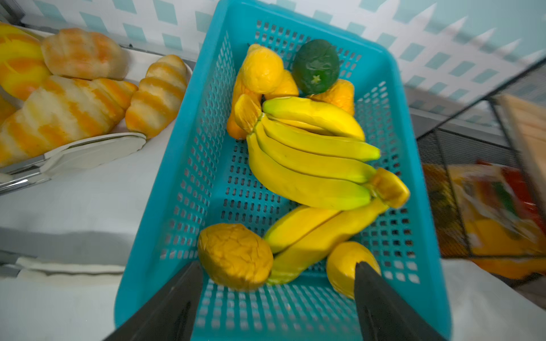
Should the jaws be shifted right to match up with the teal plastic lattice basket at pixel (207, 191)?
no

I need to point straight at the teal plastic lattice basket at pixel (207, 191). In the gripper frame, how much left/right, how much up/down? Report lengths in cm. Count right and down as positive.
-8.0, 4.2

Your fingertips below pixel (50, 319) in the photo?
no

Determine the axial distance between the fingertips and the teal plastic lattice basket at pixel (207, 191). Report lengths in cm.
13.1

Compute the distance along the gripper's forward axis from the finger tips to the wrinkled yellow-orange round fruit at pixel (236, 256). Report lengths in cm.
6.5

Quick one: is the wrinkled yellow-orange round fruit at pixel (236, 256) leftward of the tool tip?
yes

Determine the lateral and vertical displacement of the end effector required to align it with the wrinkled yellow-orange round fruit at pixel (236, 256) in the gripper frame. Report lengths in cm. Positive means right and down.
-3.7, 6.7

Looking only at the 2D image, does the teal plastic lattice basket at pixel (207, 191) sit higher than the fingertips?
yes

